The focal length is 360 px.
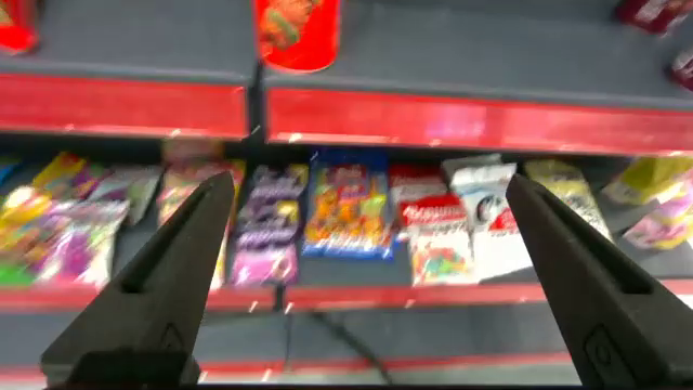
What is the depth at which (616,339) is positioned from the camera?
76 mm

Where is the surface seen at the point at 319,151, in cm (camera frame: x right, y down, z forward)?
(-5.4, -10.6, 71.8)

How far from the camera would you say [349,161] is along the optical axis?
0.707 metres

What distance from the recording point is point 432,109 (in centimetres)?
27.7

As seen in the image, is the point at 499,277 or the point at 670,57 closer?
the point at 670,57

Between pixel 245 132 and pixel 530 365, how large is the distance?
3.715 feet

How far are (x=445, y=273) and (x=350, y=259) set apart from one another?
0.173 metres

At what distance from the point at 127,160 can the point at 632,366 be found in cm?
83.3

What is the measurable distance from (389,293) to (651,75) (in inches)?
17.97

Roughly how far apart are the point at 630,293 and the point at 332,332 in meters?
0.920

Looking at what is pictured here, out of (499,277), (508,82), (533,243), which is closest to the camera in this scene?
(533,243)

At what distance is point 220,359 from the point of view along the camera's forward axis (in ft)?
2.859

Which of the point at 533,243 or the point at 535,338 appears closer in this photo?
the point at 533,243

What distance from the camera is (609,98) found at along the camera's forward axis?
0.293 meters

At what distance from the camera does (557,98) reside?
28.6 centimetres

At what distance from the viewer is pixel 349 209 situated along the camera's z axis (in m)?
0.648

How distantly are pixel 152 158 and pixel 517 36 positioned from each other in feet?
2.254

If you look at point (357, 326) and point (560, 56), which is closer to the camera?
point (560, 56)

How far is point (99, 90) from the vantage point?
25.3 centimetres

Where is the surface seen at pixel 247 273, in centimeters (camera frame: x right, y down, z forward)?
(-16.4, 11.6, 58.1)

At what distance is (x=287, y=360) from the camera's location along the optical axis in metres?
0.901

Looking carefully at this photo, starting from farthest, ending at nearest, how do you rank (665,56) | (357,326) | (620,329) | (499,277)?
(357,326)
(499,277)
(665,56)
(620,329)

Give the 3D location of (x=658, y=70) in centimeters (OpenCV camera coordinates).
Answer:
(30.3, -12.9, 33.7)
